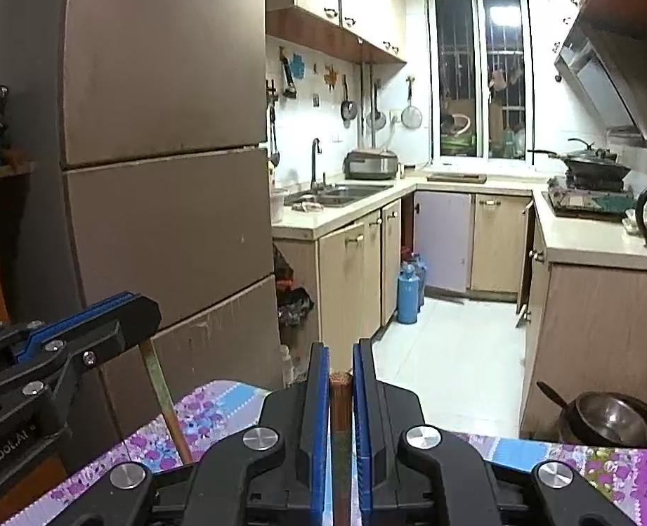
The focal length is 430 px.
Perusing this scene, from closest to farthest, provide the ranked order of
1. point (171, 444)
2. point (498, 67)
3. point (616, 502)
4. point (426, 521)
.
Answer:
point (426, 521), point (616, 502), point (171, 444), point (498, 67)

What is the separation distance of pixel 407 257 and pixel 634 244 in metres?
1.69

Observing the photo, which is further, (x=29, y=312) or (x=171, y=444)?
(x=29, y=312)

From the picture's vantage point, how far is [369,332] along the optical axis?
2.21 m

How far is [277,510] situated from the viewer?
0.224ft

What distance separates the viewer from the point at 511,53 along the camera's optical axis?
8.945 ft

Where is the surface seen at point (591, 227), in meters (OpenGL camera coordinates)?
(1.020, 0.124, -1.421)

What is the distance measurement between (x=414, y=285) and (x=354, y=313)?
71.8cm

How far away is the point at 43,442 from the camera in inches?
3.62

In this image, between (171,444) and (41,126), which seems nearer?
(171,444)

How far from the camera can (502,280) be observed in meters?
2.67

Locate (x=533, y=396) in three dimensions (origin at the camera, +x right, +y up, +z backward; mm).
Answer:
(746, -487, -1373)

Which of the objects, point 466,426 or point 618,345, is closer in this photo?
point 618,345

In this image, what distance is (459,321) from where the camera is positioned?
2525 mm

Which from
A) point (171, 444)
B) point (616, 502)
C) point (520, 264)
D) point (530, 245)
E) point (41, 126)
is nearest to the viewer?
point (616, 502)

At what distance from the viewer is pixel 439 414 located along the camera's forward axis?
5.505ft

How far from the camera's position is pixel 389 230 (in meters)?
2.32

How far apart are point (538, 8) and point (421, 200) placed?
1732 millimetres

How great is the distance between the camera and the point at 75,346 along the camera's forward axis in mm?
131

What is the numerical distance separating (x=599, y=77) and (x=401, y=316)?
5.772 feet

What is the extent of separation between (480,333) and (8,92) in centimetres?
242.8

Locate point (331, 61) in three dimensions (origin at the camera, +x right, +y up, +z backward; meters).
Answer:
(0.050, 1.349, -2.693)

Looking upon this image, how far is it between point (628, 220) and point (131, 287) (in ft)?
5.50
